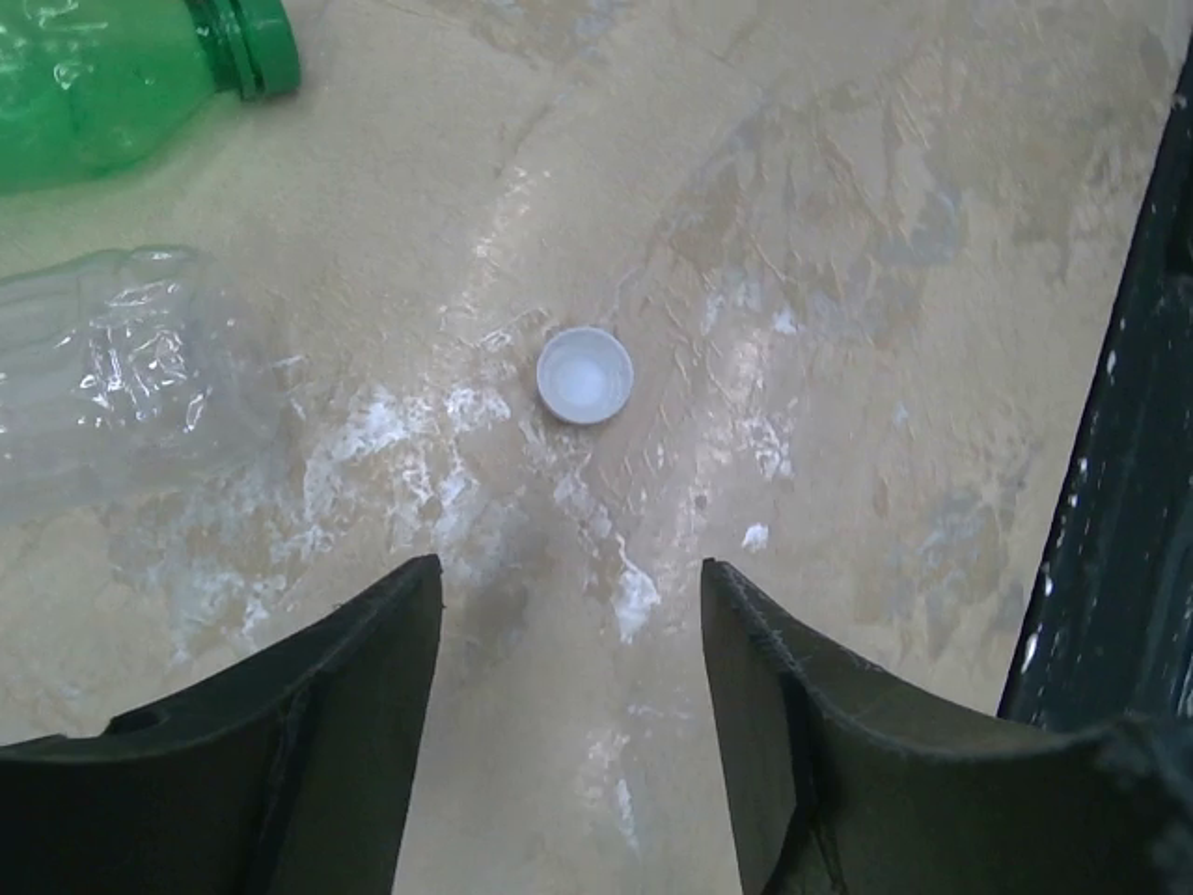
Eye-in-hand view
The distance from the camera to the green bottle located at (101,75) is 19 centimetres.
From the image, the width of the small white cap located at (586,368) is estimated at 3 centimetres.
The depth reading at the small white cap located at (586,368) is 24 centimetres.
